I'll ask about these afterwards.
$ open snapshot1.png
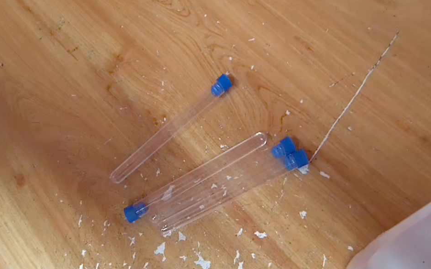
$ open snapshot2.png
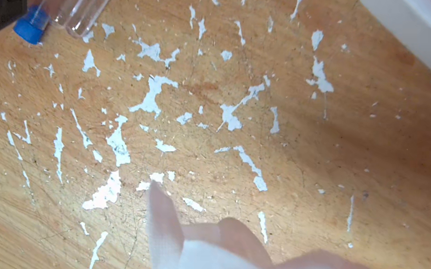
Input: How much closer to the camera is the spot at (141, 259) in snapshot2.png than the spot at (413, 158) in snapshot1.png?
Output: 97 mm
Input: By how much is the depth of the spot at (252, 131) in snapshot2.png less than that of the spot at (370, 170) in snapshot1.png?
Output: 114 mm
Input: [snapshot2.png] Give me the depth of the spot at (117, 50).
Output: approximately 211 mm
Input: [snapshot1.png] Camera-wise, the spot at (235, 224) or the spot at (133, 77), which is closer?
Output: the spot at (235, 224)
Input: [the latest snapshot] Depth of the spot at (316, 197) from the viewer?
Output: approximately 185 mm
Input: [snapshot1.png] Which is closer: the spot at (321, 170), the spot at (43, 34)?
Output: the spot at (321, 170)
